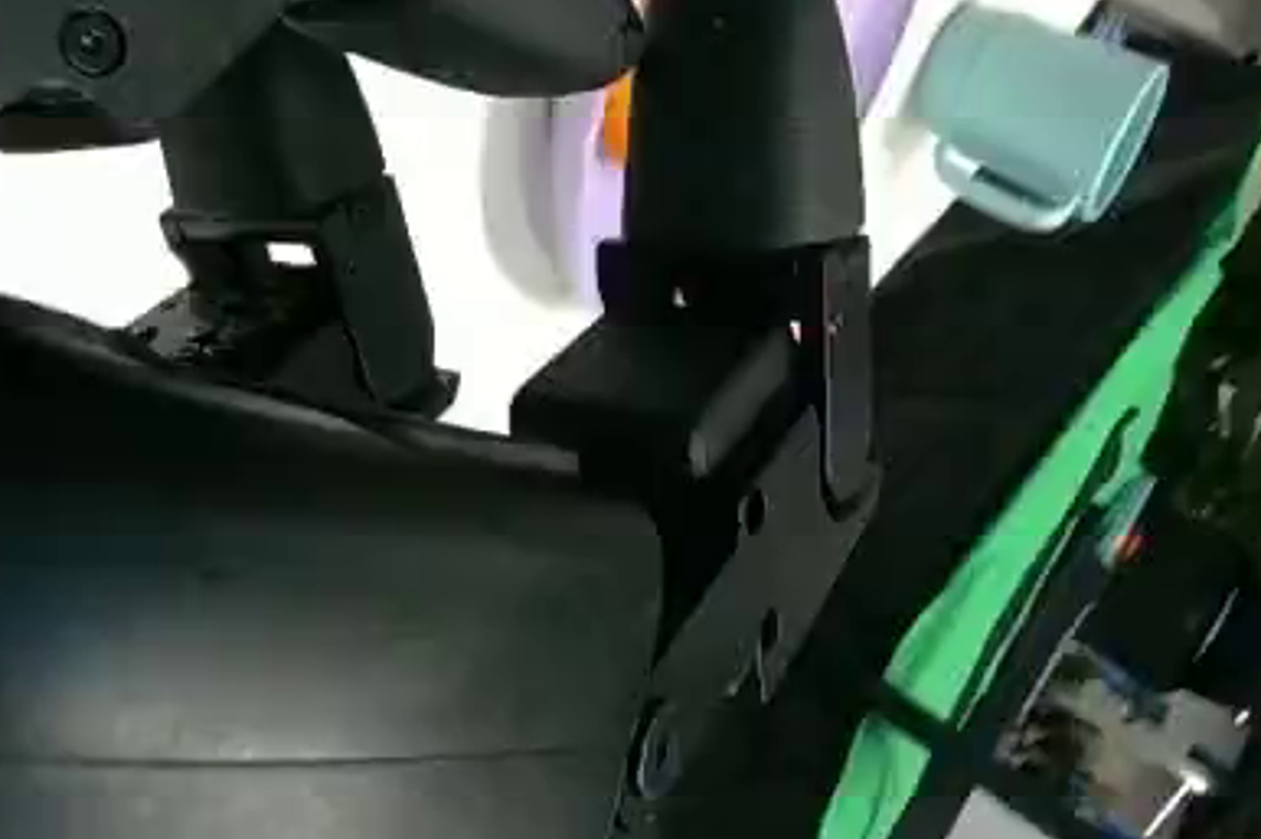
Which half of the picture would contain the mug, right or left, after a flip that keeps the left and right edges where they are?
Right.
Is the mug closer to the left or right edge of the photo?
Right.
